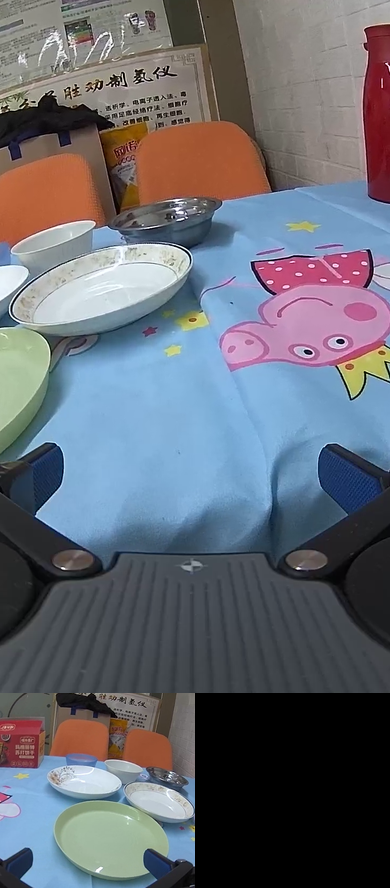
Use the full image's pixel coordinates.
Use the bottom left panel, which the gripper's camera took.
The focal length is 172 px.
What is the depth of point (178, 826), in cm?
32.5
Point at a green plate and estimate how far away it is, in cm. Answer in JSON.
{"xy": [111, 837], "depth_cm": 27.3}
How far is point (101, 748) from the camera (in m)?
1.000
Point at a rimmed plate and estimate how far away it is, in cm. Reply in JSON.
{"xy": [159, 801], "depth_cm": 40.8}
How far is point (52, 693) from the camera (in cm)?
126.5
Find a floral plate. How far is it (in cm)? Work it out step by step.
Pixel: (84, 782)
Edges: (47, 779), (121, 785)
Size in the image = sqrt((121 - 47)**2 + (785 - 779)**2) = 74 px
True size ~ 17.6 cm
Distance from the camera = focal length * true size / size in the image = 172 * 17.6 / 74 = 40.9 cm
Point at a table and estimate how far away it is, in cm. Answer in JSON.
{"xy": [29, 821], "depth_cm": 27.9}
